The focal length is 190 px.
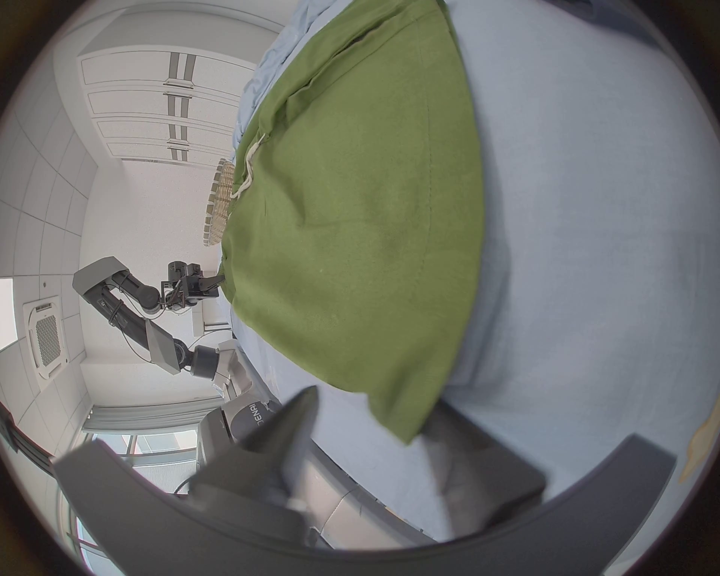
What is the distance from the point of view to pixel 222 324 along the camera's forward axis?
3.034 meters

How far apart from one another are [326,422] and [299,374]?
0.047 metres

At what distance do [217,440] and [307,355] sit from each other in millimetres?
180

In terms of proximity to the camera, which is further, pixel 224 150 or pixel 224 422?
pixel 224 150

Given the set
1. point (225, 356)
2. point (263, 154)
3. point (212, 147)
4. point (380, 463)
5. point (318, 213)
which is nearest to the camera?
point (380, 463)

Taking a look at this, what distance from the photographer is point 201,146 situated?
4.387ft

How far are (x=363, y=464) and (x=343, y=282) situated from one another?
0.124m

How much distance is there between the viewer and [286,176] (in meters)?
0.210

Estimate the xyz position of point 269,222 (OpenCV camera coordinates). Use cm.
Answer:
(-12.0, -8.8, 23.9)

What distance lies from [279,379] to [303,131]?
290 millimetres

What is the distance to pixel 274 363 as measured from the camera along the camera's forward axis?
20.0cm

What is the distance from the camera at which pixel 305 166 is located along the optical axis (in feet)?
0.598

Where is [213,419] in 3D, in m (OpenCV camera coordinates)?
(-0.200, 0.179, 0.195)

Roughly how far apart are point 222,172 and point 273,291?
494mm

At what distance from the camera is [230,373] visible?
36.3cm

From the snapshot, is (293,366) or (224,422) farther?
(224,422)

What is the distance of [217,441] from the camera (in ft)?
0.526

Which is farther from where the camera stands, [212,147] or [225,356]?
[212,147]

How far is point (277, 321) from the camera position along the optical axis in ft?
0.634

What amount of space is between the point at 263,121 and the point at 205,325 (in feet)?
12.198

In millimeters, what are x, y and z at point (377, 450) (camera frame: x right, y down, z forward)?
(11, 93, 91)

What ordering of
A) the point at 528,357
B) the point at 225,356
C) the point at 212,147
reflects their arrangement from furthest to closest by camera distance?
the point at 212,147 → the point at 225,356 → the point at 528,357

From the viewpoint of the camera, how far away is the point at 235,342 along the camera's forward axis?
0.441m
